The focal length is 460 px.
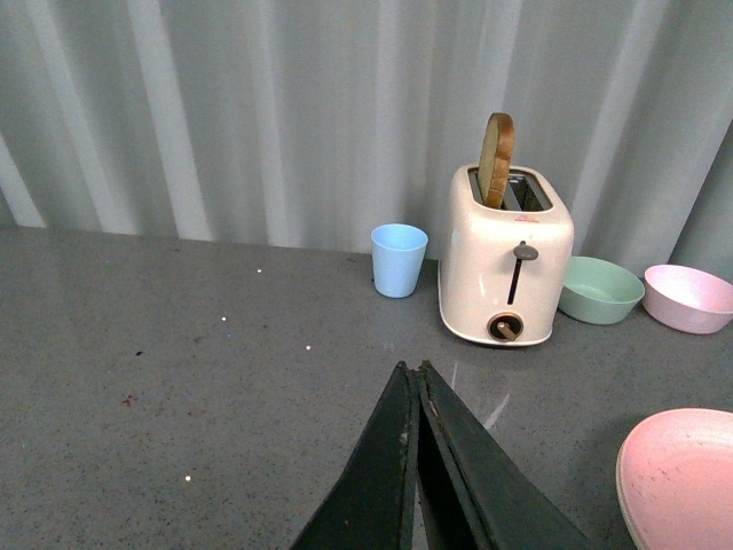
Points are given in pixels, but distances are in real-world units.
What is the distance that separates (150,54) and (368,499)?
2.339ft

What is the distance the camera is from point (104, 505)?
0.366 metres

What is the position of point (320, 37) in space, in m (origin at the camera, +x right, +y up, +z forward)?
(-0.061, 0.324, 0.602)

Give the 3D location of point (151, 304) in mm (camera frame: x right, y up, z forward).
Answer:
(-286, -30, 607)

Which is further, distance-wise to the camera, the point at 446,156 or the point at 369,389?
the point at 446,156

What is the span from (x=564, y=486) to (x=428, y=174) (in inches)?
18.20

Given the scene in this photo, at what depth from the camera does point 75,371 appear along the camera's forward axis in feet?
1.623

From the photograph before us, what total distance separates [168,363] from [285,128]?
358mm

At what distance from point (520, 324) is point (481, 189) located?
0.571 feet

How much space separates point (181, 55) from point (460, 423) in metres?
0.693

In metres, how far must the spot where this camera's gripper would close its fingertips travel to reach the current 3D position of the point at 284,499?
0.326

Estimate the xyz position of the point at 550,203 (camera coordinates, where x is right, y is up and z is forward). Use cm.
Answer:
(21.2, 9.0, 52.6)

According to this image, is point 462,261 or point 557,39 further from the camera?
point 557,39

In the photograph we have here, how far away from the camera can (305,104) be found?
0.649 meters

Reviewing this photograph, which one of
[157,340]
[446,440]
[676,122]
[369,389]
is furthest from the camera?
[676,122]

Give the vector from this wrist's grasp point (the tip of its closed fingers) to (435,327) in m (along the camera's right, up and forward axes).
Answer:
(0.080, -0.037, 0.485)

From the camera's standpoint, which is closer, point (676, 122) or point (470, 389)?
point (470, 389)

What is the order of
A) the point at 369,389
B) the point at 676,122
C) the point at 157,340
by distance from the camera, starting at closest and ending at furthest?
the point at 369,389 < the point at 157,340 < the point at 676,122

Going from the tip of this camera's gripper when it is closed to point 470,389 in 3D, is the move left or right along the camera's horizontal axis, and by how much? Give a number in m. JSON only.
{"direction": "right", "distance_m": 0.103}

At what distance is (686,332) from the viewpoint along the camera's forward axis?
23.47 inches

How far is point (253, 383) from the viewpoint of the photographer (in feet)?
1.609

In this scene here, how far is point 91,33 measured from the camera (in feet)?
2.066

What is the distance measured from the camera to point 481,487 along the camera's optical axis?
0.064 meters

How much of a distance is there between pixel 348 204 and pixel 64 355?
42.9 centimetres

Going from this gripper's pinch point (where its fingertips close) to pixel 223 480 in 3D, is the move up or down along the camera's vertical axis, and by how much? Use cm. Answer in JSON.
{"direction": "down", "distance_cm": 14.9}

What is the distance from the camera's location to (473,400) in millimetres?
481

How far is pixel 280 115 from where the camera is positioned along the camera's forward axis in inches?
25.20
